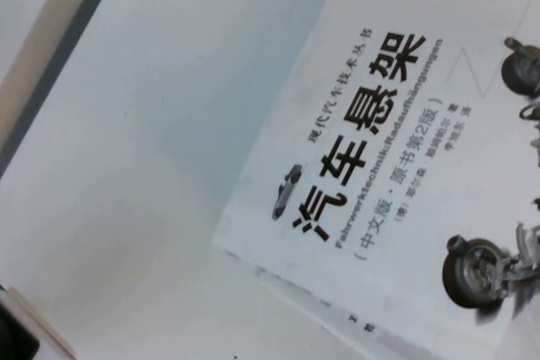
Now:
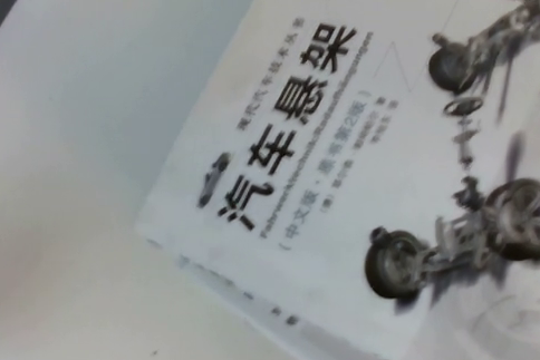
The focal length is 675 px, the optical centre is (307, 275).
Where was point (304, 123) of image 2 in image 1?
[374, 133]
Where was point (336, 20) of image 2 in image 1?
[404, 29]
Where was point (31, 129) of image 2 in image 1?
[107, 141]
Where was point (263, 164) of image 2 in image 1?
[335, 175]
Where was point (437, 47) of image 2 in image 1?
[510, 51]
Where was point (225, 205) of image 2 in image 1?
[300, 216]
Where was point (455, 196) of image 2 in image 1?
[536, 202]
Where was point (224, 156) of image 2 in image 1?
[296, 168]
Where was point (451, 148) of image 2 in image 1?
[529, 153]
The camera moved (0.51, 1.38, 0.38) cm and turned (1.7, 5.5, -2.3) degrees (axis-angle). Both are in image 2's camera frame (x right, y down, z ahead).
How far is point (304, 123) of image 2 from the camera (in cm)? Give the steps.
In image 1: (374, 133)
Lens distortion: small
Without the rotation = (374, 133) rotated by (-1.7, -5.5, 2.3) degrees = (314, 156)
Parallax in y = 156 − 123 = 33 px
Pixels from centre = 156 − 275 = -119 px
Depth = (focal length × move down − pixels from centre × move ahead) ÷ parallax = (675 × 1.38 − (-119) × 0.38) ÷ 33 = (931.5 − (-45.22)) ÷ 33 = 976.72 ÷ 33 = 29.6 cm
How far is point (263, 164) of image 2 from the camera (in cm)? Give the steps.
In image 1: (335, 175)
Lens distortion: small
Without the rotation = (335, 175) rotated by (-1.7, -5.5, 2.3) degrees = (274, 195)
Parallax in y = 195 − 164 = 31 px
Pixels from centre = 195 − 275 = -80 px
Depth = (focal length × move down − pixels from centre × move ahead) ÷ parallax = (675 × 1.38 − (-80) × 0.38) ÷ 31 = (931.5 − (-30.4)) ÷ 31 = 961.9 ÷ 31 = 31.0 cm
